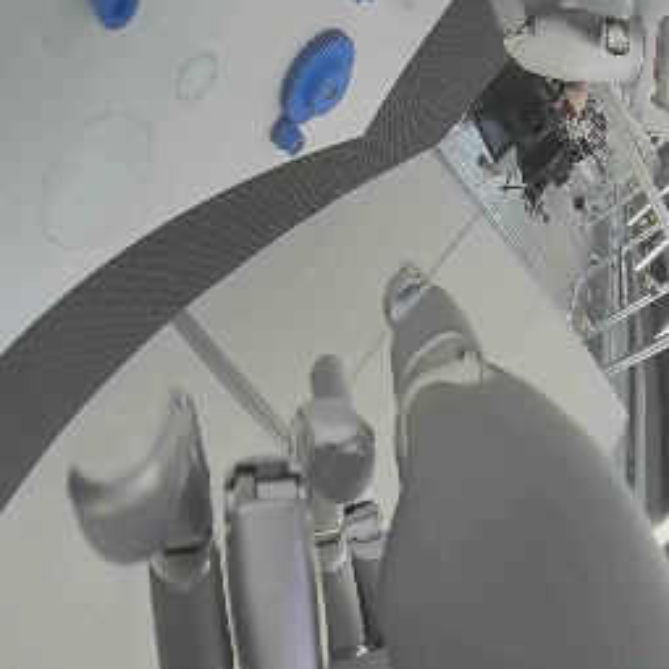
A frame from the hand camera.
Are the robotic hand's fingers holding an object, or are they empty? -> Empty
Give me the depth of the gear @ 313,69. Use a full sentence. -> In this image, the depth of the gear @ 313,69 is roughly 24.0cm.
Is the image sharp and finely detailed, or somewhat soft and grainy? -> Somewhat soft and grainy
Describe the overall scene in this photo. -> A grey robotic hand with several fingers reaches in from the bottom over a pale surface. Beyond a dark textured strip is a light board holding blue plastic parts, including toothed gears. Metal framing and assorted dark equipment appear in the background at the right.
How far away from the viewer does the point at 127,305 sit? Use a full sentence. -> In camera coordinates, the point at 127,305 has a depth of 29.2cm.
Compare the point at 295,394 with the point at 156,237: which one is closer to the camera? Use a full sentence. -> For the point at 295,394 versus the point at 156,237, closer to the camera is the point at 156,237.
